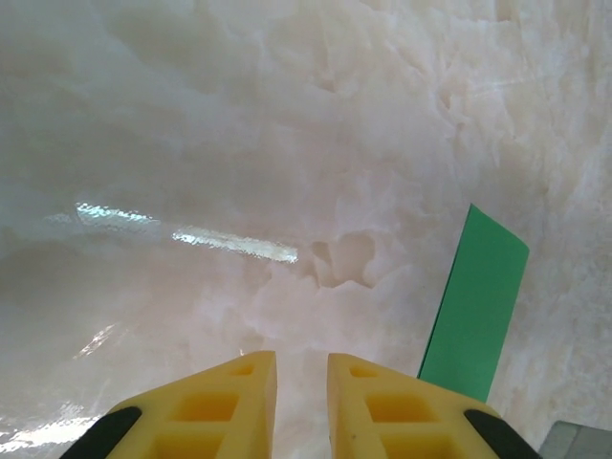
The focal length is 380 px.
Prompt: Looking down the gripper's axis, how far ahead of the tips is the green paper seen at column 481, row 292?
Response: 0.145 m

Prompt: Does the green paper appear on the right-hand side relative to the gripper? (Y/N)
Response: Y

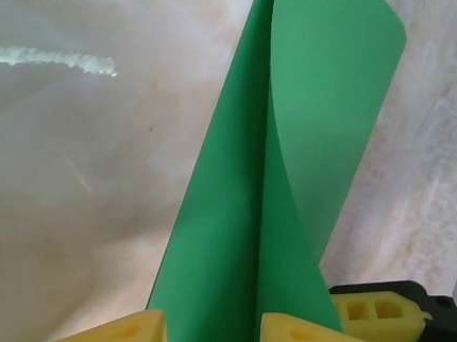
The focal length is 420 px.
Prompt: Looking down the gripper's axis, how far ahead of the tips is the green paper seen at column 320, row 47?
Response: 0.074 m

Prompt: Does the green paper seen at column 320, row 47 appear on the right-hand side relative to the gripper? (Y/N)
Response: Y

